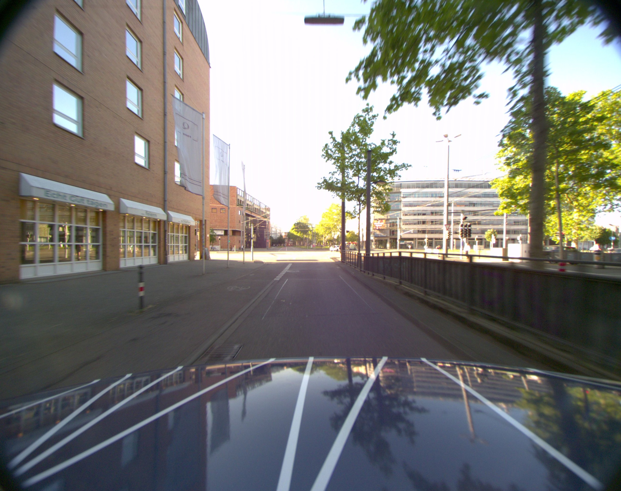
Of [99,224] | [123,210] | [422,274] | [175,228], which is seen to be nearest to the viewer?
[422,274]

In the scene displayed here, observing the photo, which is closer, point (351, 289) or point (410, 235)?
point (351, 289)

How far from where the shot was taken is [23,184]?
7.34m

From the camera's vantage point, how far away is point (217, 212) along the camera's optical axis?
222ft

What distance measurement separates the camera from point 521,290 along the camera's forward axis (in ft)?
8.52

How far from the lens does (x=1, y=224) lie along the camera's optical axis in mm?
6959

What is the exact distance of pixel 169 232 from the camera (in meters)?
15.8

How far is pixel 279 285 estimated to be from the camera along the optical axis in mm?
9071

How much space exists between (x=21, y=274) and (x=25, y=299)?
9.82 ft

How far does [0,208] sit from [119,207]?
4349 mm

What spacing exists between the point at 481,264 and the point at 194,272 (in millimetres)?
19898

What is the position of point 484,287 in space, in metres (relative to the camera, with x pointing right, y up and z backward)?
(2.52, -0.58, -3.18)

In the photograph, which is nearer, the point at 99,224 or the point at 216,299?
the point at 216,299

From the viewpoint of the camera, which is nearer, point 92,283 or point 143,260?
point 92,283

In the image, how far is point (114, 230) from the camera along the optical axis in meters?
11.0

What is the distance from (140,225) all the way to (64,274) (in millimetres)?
4688

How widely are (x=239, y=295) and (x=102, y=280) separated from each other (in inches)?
255

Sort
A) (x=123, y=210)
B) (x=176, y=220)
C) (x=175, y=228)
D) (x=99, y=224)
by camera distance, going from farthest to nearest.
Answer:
(x=175, y=228)
(x=176, y=220)
(x=123, y=210)
(x=99, y=224)

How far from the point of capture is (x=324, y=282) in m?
10.0

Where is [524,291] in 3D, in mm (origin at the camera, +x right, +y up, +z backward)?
(2529, -520, -2598)

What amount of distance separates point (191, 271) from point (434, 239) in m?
83.7

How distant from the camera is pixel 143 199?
1287 centimetres

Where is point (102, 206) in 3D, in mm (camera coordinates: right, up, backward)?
(-9553, 1880, -9956)
